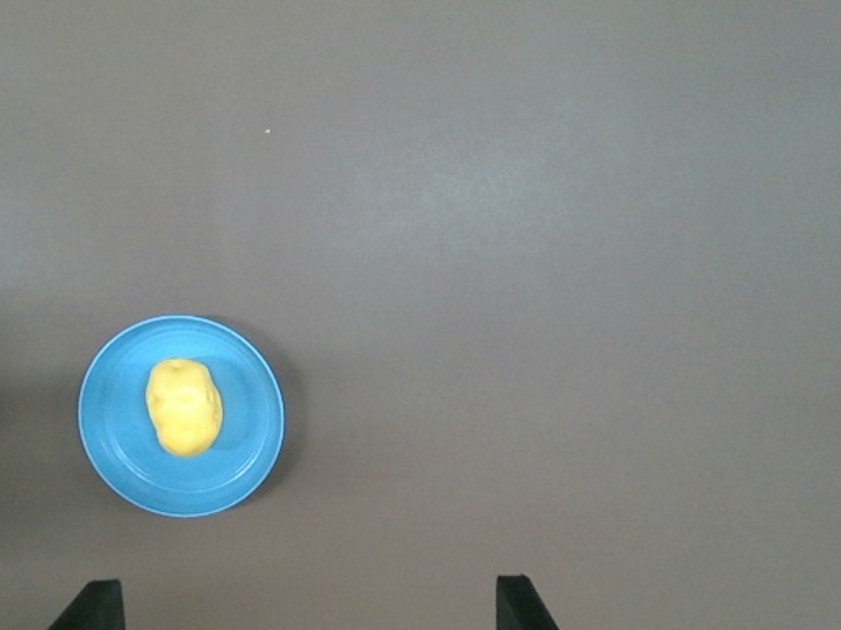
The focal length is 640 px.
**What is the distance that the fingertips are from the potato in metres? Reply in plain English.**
The gap between the jaw tips and the potato is about 0.438 m.

